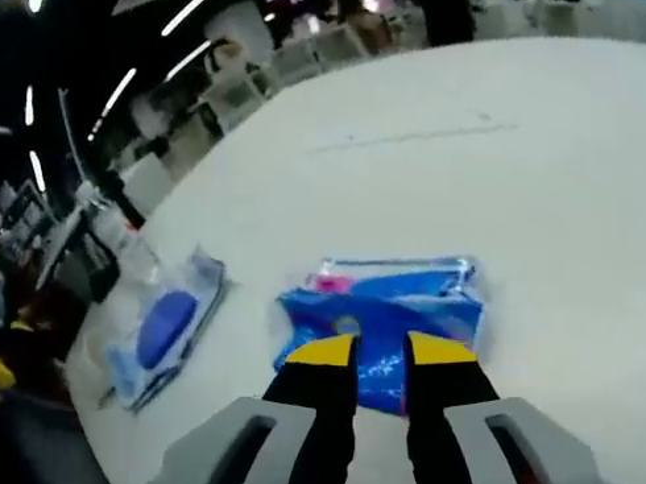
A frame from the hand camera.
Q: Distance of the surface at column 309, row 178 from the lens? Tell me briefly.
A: It's roughly 36.5 centimeters from the lens.
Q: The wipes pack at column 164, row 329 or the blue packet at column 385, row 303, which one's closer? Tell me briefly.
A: The blue packet is closest.
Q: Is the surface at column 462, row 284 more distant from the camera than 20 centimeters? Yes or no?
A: no
